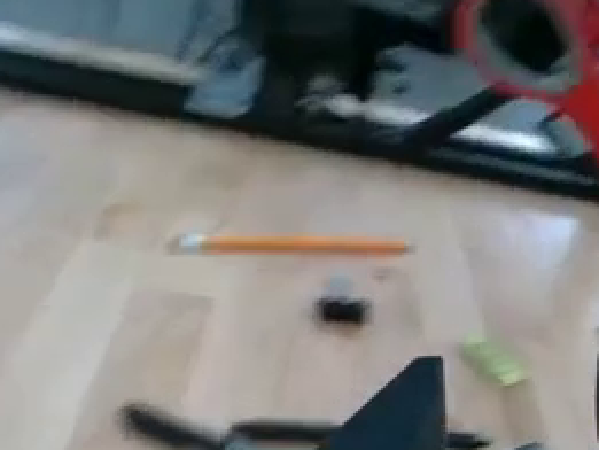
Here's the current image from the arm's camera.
Q1. Estimate how far from the lens the surface at 545,253 is. No need to be exact.
A1. About 64 centimetres.

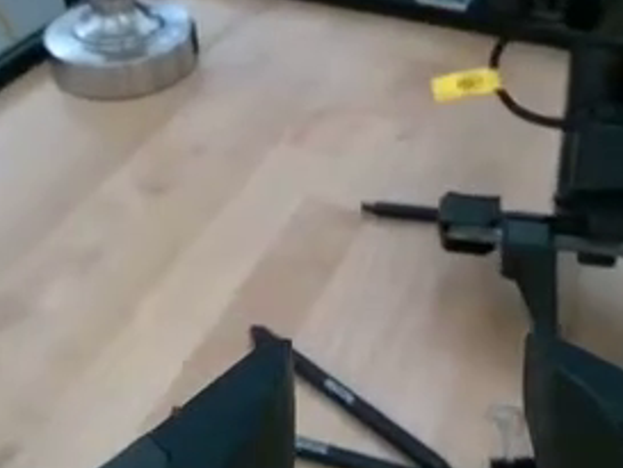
Q2. Estimate how far from the lens the surface at 53,318 is. No need to be exact.
A2. About 44 centimetres.

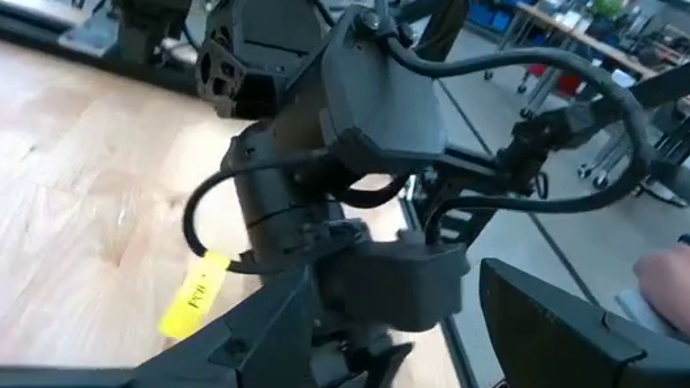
Q3. Estimate how far from the lens the surface at 63,88 is. No need to be exact.
A3. About 47 centimetres.

